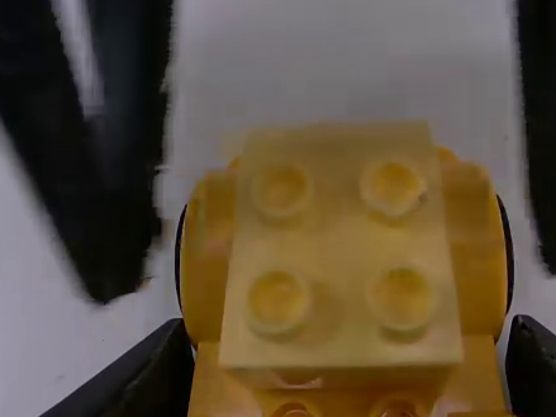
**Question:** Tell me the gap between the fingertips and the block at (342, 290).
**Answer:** About 3.0 cm

